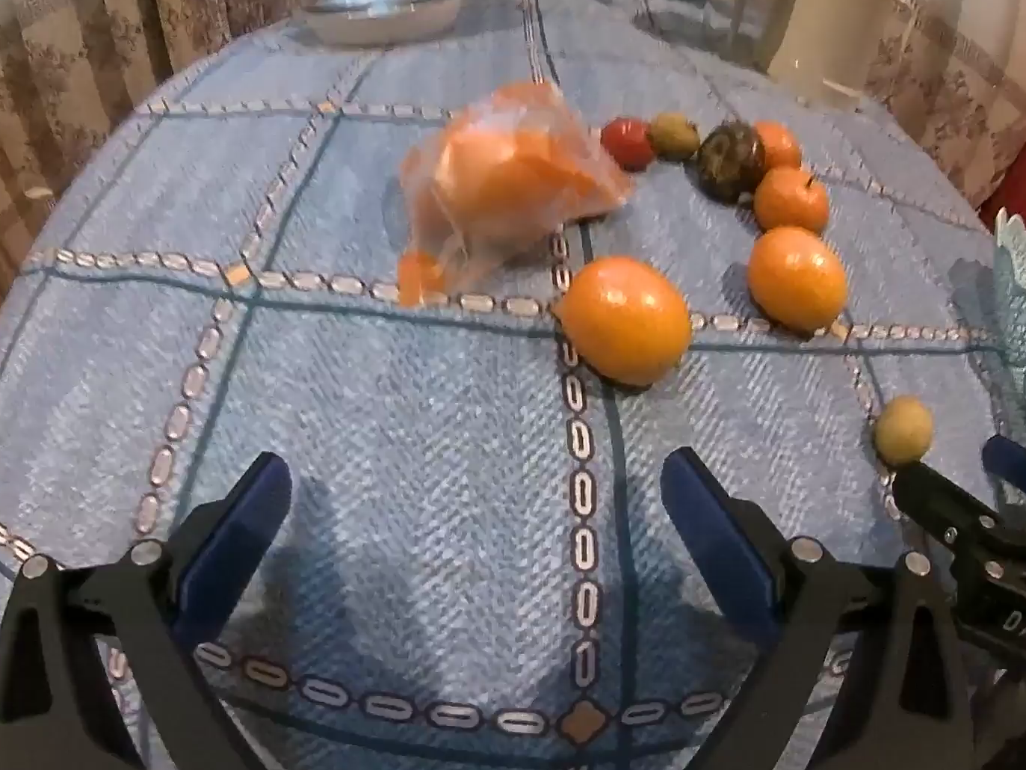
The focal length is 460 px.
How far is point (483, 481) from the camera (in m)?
0.122
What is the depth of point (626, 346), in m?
0.125
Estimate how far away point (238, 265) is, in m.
0.167
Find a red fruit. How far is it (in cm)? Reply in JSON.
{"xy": [626, 137], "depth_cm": 20.5}
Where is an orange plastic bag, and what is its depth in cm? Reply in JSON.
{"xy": [514, 167], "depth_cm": 14.1}
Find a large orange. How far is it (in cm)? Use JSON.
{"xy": [796, 276], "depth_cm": 13.9}
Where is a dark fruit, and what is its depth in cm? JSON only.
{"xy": [730, 161], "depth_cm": 19.1}
